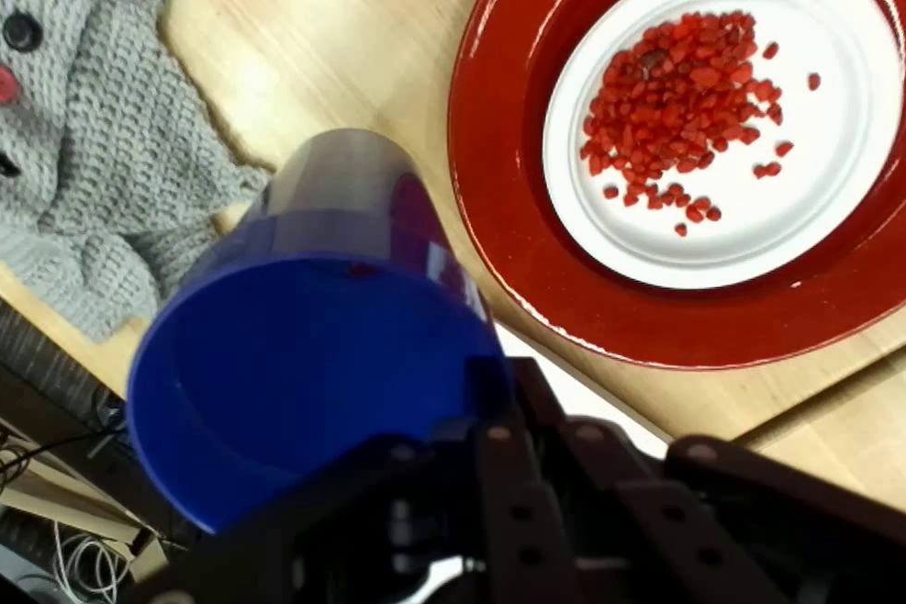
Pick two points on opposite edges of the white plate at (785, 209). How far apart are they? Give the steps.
Real size ≈ 15.3 cm
Edges: (543, 144), (891, 144)
Size in pixels = 891 - 543 = 348 px
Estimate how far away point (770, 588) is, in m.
0.08
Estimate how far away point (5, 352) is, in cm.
169.9
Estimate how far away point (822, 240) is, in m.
0.33
